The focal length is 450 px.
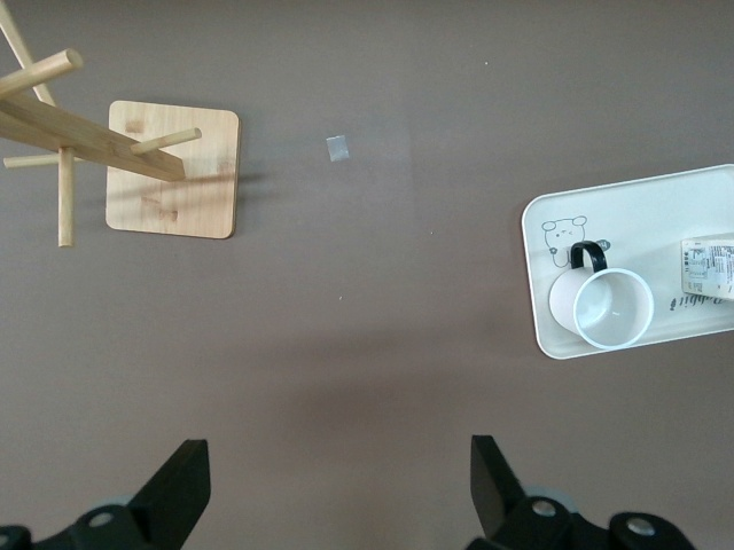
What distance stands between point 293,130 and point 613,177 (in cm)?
41.8

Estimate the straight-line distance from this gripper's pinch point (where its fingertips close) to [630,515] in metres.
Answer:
0.095

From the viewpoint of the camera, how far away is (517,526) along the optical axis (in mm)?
99

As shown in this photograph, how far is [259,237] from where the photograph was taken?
0.577 m

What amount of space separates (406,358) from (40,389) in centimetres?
49.4

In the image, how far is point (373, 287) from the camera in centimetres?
58.4

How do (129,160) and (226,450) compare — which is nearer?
(129,160)

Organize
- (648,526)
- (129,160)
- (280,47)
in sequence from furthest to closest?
(280,47), (129,160), (648,526)

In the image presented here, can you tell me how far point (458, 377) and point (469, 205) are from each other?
0.229 meters

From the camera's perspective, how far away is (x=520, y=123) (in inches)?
22.28

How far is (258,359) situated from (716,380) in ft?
2.046

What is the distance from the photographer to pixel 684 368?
0.601 meters

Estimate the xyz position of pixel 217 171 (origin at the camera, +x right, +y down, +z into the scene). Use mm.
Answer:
(-195, -138, 562)

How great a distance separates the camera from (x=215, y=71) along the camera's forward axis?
556mm

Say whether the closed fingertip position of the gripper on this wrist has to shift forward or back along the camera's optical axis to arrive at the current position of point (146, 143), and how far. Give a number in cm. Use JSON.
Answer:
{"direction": "forward", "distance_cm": 26.7}

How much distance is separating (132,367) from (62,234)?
0.313 m

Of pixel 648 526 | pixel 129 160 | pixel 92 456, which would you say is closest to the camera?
pixel 648 526

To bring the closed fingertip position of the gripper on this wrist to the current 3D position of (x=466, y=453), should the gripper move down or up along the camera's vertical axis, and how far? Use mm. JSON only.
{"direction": "down", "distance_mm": 176}

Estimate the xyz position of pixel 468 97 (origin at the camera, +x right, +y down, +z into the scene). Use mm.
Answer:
(124, -231, 562)

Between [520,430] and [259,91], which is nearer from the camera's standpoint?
[259,91]

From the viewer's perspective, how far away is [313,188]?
57.1cm

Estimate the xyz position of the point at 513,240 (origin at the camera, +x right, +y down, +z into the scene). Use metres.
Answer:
(0.186, -0.052, 0.581)

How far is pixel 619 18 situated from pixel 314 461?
699mm

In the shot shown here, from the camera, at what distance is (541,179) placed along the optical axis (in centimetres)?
57.3

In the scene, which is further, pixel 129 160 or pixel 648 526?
pixel 129 160

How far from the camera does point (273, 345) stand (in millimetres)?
591

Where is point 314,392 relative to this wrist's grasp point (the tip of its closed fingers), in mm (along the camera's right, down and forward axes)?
(-65, 89, 433)
